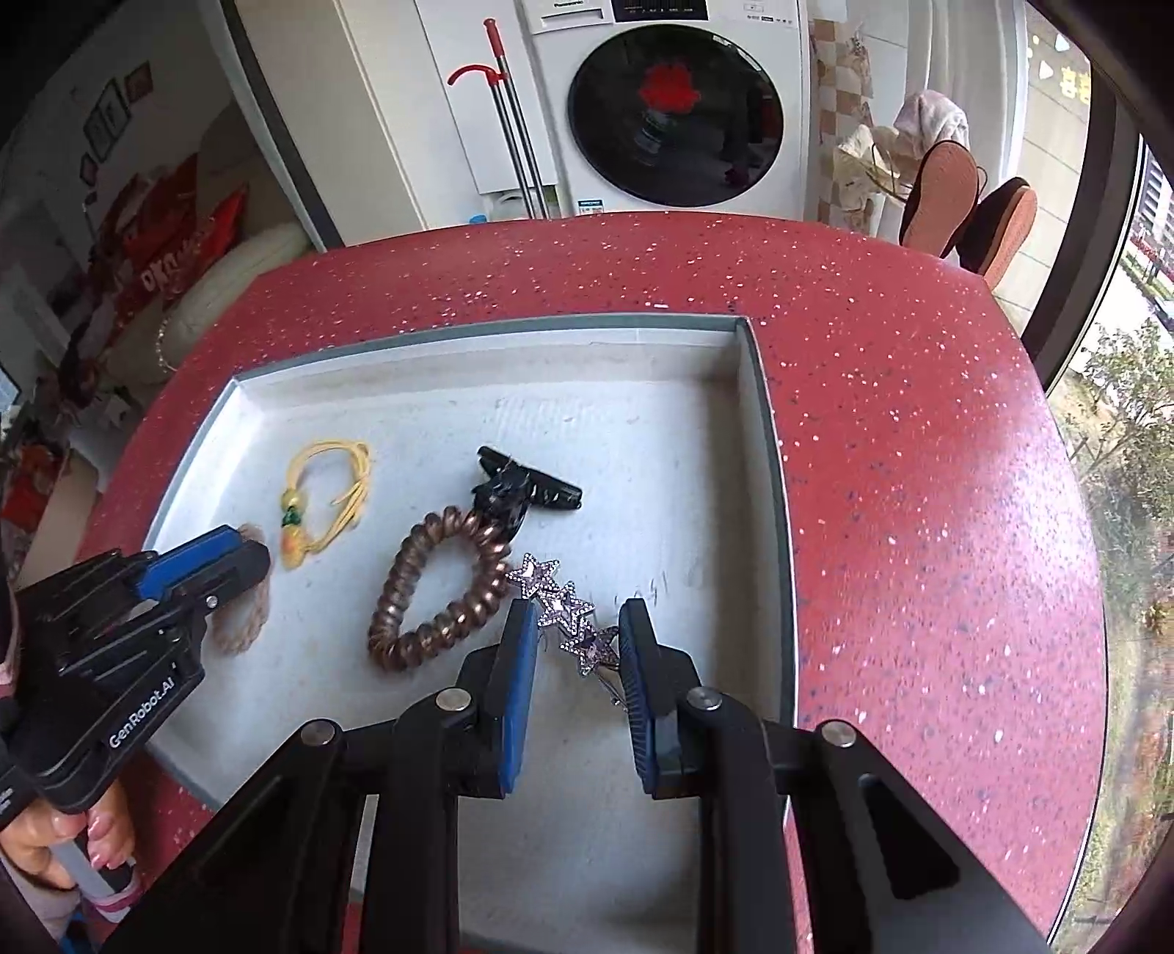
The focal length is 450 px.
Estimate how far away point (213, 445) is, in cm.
20.7
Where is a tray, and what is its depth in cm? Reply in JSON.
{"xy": [650, 412], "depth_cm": 18.1}
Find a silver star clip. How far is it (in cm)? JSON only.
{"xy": [532, 577], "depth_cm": 14.6}
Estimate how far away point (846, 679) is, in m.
0.118
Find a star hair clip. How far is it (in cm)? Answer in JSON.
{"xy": [564, 614], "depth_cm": 13.8}
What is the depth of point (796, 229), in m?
0.249
